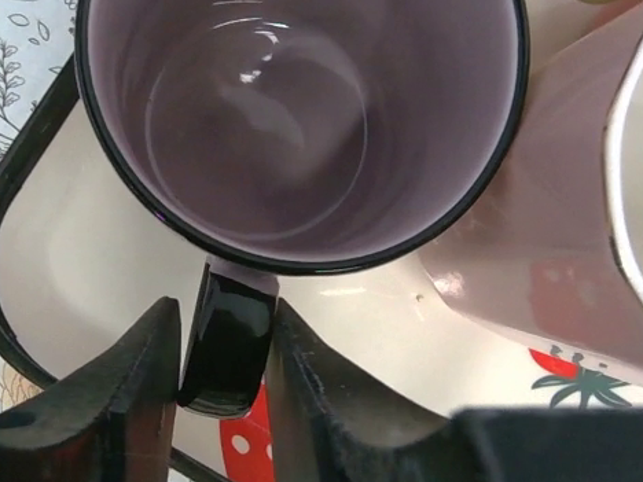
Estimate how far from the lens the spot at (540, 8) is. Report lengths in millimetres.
224 mm
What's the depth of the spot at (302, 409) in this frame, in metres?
0.08 m
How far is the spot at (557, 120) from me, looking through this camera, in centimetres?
11 cm
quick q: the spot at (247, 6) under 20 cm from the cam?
yes
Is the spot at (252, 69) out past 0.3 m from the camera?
no
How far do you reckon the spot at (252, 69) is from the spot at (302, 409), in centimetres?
12 cm
